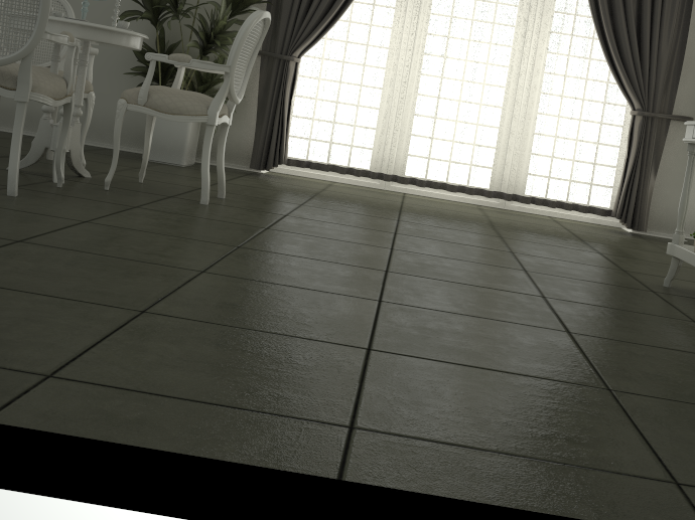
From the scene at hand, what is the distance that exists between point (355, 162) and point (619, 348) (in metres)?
4.48

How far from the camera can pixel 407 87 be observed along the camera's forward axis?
6883 mm

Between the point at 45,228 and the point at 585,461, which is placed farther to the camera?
the point at 45,228

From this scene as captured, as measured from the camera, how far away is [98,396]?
171 centimetres

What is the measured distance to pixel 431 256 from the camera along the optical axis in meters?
4.05

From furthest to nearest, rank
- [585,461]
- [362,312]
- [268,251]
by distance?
[268,251]
[362,312]
[585,461]

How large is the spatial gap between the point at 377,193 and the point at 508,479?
5374 mm

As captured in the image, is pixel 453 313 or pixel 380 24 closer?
pixel 453 313

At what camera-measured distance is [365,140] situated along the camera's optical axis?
22.8 feet

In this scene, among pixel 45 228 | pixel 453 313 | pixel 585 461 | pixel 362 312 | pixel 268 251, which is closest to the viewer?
pixel 585 461

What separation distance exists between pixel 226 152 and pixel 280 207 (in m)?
2.29

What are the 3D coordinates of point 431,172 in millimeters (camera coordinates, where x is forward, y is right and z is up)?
(7017, 667, 690)

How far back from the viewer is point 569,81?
6823 millimetres

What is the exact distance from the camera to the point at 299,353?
219cm

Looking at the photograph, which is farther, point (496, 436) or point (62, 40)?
point (62, 40)

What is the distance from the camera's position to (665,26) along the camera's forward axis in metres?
6.49

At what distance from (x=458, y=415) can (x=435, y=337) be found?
0.65 meters

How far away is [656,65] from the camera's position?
256 inches

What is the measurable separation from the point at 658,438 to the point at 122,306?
4.40 ft

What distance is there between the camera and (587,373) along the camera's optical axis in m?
2.41

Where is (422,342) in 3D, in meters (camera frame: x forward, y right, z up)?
(2.47, 0.21, -0.22)

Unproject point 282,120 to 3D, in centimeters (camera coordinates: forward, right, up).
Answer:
(677, -50, 107)

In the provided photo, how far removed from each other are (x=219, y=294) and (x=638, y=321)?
1.56 m
